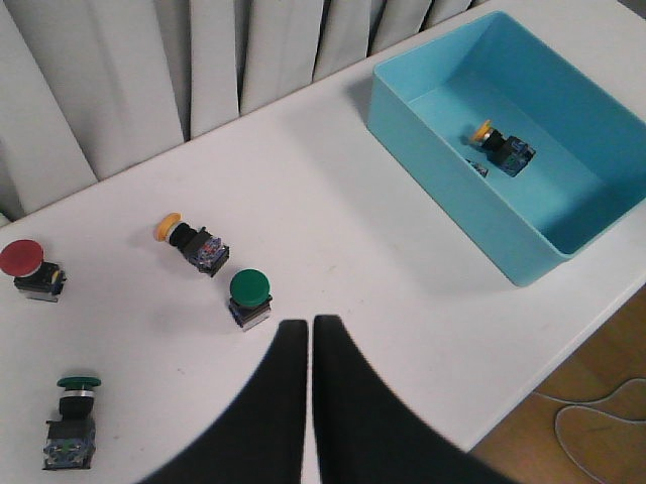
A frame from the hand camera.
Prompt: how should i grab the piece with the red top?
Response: grip it gently around its dark body and don't press down on the red cap.

Prompt: Depth estimate for point column 229, row 230, please. Measure in cm.
Response: 59.3

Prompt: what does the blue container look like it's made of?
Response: it looks like it's made of plastic.

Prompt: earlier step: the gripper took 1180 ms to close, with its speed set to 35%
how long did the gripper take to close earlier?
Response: 1180 ms

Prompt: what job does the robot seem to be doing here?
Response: putting the buttons into the blue box

Prompt: Compare the yellow button at column 189, row 237 with the red button at column 25, row 267: which one is closer to the camera?
Response: red button

Prompt: Determine the distance from the red button at column 25, row 267 to the yellow button at column 189, row 237. Measure in cm.
Response: 15.6

Prompt: Find the real distance, not the image one, between point column 452, row 183 and point column 379, row 406. Measure in cm.
Response: 54.5

